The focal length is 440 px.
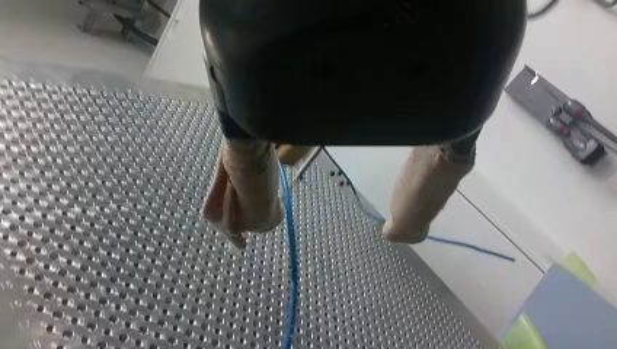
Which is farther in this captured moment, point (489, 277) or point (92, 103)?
point (489, 277)

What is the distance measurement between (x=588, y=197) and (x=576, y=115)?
0.23m

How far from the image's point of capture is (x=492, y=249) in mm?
1282

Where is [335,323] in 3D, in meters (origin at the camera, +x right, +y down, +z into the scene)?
(0.028, 0.173, 0.567)

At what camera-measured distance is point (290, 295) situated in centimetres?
55.1

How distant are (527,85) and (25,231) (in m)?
1.33

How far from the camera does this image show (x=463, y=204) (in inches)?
52.61

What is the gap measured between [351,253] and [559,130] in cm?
87.7

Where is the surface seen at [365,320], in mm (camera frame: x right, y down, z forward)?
(72, 182, 609)

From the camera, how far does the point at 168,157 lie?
2.044 ft

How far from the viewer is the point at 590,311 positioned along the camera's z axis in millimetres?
1026

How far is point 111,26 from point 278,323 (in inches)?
89.33

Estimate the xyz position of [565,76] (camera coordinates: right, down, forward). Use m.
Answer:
(0.728, -0.324, 1.283)

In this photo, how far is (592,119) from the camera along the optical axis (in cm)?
123.0

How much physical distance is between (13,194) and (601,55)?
1406mm

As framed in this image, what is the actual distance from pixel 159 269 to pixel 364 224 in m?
0.44

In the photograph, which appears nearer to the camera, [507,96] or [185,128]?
[185,128]

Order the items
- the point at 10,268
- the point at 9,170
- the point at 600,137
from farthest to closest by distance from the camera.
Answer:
the point at 600,137
the point at 9,170
the point at 10,268

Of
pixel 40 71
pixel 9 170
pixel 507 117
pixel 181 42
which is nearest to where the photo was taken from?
pixel 9 170

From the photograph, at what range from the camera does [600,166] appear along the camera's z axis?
47.69 inches

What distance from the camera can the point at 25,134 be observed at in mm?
500

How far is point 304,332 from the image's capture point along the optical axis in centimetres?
52.3

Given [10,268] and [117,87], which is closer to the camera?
[10,268]
